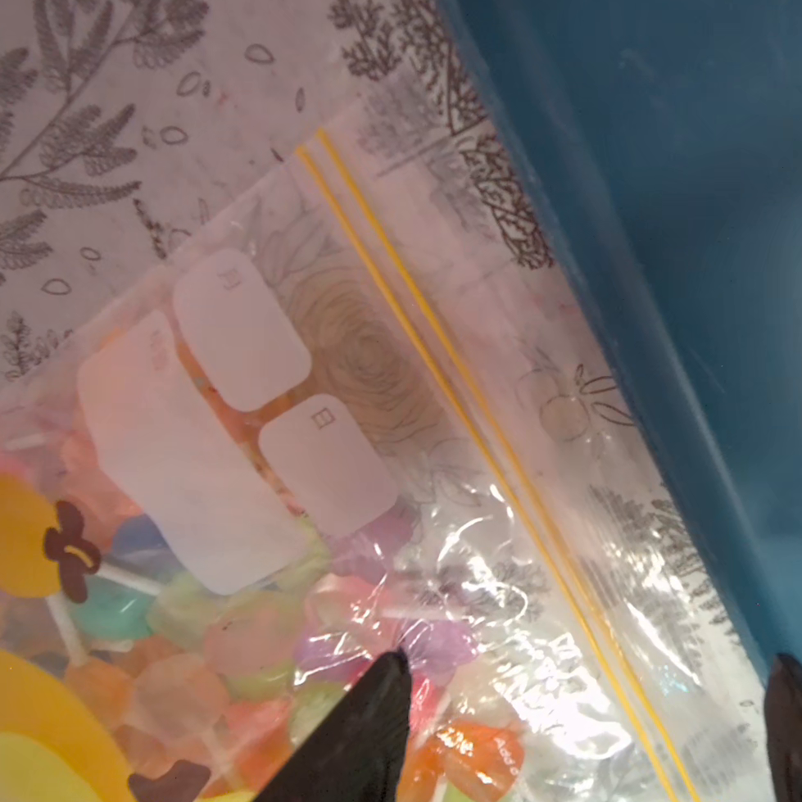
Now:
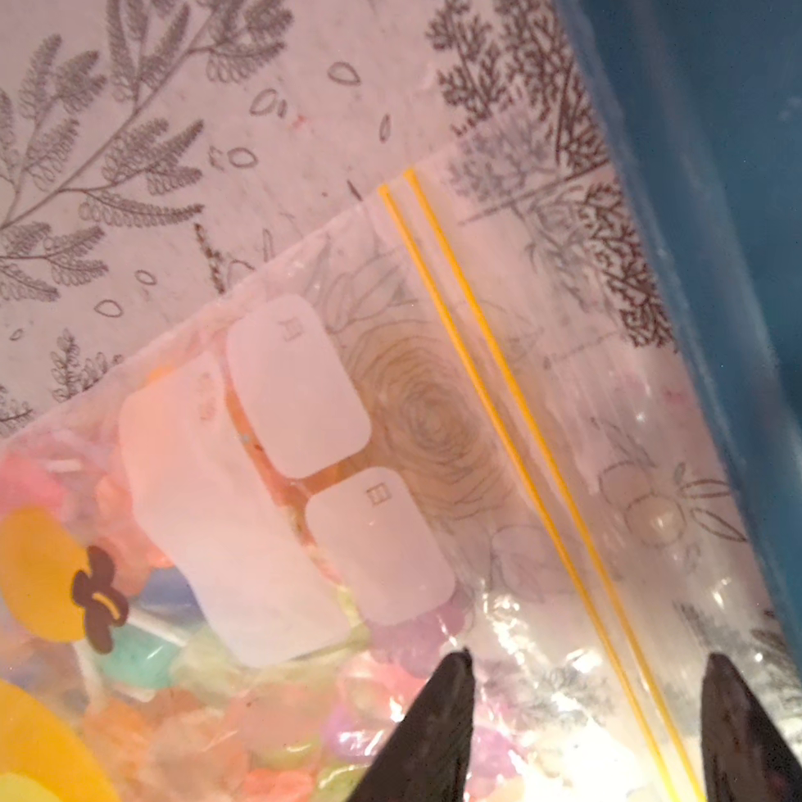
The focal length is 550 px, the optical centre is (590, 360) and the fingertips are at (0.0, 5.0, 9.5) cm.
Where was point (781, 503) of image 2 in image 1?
[656, 384]
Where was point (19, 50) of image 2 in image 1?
out of view
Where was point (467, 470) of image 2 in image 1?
[402, 396]
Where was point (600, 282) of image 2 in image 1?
[496, 217]
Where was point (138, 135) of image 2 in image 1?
[72, 122]
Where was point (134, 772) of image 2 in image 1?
[122, 716]
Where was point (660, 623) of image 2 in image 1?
[578, 509]
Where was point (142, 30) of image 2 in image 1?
[69, 26]
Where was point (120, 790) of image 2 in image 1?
[110, 729]
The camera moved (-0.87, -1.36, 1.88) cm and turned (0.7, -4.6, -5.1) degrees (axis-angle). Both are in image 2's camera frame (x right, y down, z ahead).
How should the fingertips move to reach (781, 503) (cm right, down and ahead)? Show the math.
Match in image 1: (656, 384)
Lens distortion: small
Corrected for the turn = (656, 384) rotated by (-0.7, 4.6, 5.1) degrees = (699, 399)
Disparity in y = 399 - 503 = -104 px
Pixels from centre = 399 - 360 = 39 px
Depth = (focal length * move down - pixels from centre * move ahead) / disparity = (550 * (-1.36) - 39 * 1.88) / (-104) = (-748 - 73.32) / (-104) = -821.32 / (-104) = 7.9 cm
Right of the camera ~ 2.7 cm
Down from the camera ~ 1.9 cm
From the fingertips = (right, down, depth) - fingertips = (2.7, 1.9, 7.9) - (0.0, 5.0, 9.5) = (2.7, -3.1, -1.6) cm
Between the fingers? no
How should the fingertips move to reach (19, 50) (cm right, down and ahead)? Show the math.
Match in image 1: out of view, so can't triangulate
Depth ~ 9.5 cm
Right of the camera ~ -9.9 cm
Down from the camera ~ -5.1 cm
From the fingertips = (right, down, depth) - fingertips = (-9.9, -5.1, 9.5) - (0.0, 5.0, 9.5) = (-9.9, -10.1, 0.0) cm
Between the fingers? no
